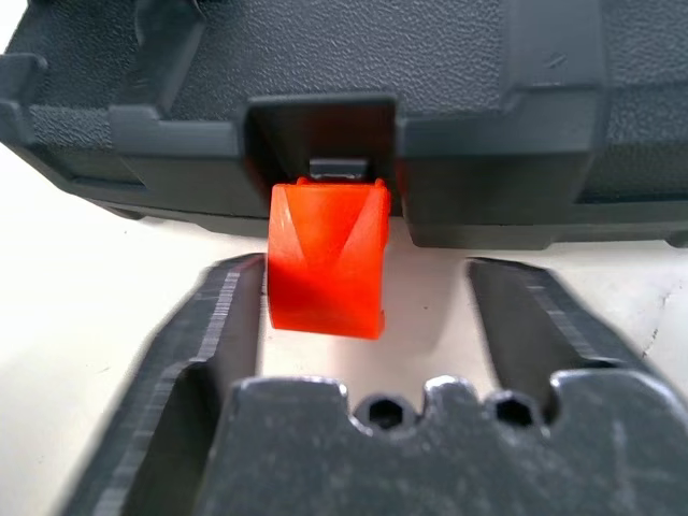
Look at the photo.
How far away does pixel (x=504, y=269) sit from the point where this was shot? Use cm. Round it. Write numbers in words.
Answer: Nine centimetres
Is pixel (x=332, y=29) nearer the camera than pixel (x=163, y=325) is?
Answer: No
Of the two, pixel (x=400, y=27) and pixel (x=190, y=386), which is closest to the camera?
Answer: Pixel (x=190, y=386)
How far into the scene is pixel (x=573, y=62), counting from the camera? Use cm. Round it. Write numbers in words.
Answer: Seven centimetres
